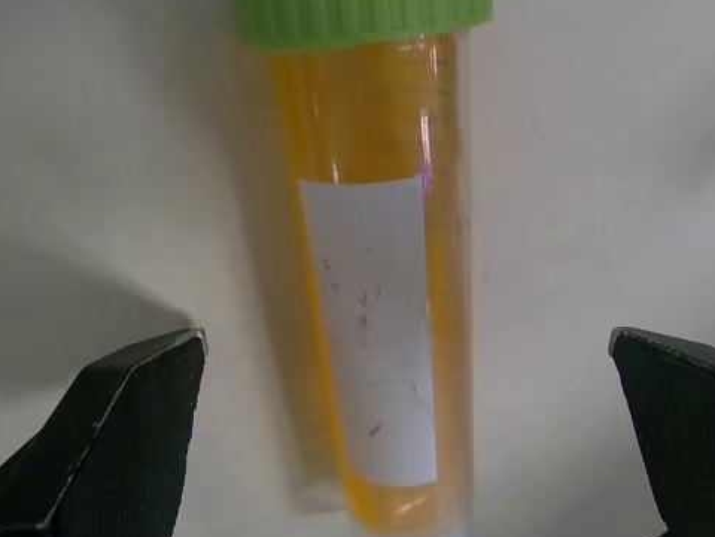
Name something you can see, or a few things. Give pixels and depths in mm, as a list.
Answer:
- yellow tube [376, 309]: 91 mm

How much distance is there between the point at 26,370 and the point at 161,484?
3.4 centimetres

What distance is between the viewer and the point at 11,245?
0.288ft

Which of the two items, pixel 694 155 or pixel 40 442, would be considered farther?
pixel 694 155

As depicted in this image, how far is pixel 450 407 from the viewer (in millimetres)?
111

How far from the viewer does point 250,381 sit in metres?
0.114

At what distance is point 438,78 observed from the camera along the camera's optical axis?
8.3 centimetres

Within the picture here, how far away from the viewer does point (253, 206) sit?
0.101m

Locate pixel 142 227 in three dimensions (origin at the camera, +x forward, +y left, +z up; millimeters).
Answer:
(94, 34, 7)

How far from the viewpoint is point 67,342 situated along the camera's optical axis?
9.7 cm

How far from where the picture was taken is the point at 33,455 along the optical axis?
62mm

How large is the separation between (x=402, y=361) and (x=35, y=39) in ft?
0.228

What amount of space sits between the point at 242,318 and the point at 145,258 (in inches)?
0.82

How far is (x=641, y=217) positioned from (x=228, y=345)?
0.332 feet

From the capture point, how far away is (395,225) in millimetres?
88

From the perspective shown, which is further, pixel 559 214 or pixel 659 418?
pixel 559 214

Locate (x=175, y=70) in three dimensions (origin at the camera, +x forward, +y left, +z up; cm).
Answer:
(8.7, 2.7, 2.9)

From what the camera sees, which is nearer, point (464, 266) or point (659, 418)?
point (659, 418)
